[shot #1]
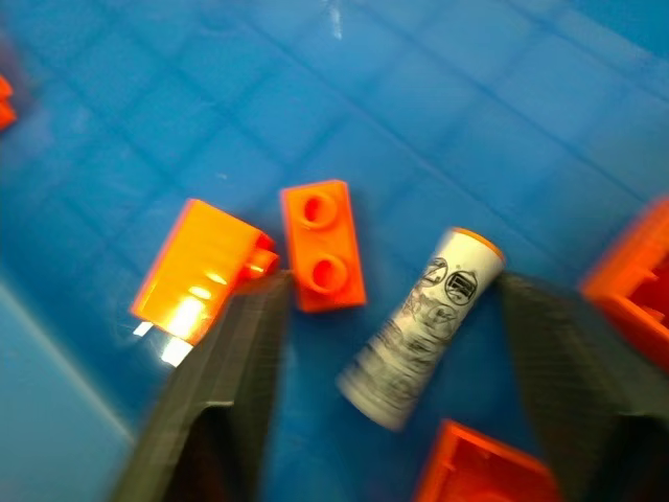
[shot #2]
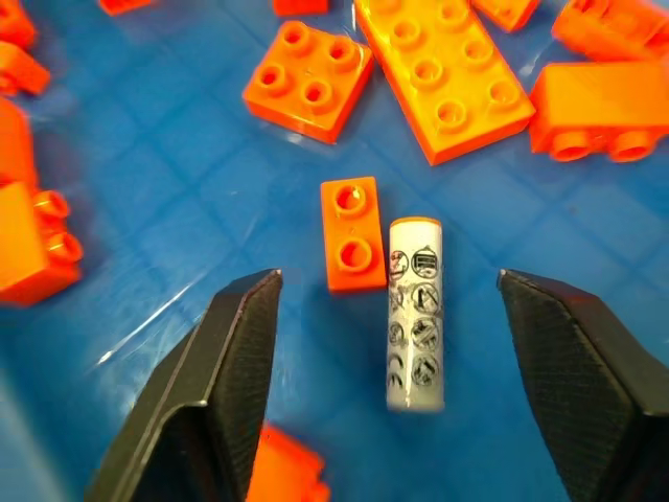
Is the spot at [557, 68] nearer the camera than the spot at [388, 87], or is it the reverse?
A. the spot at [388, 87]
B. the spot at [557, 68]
B
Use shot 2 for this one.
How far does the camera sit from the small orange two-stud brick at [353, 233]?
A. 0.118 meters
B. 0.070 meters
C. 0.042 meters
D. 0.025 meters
A
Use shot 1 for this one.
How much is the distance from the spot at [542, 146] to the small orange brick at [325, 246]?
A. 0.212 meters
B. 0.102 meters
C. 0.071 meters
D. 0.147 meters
C
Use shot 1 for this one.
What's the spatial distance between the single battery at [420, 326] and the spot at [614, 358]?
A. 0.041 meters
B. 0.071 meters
A
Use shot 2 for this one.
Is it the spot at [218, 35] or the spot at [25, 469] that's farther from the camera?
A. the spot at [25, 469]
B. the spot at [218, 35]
B
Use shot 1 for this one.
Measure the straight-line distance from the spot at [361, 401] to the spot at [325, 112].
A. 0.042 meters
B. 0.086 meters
B
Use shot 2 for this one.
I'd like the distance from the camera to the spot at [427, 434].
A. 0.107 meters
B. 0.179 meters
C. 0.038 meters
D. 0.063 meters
A
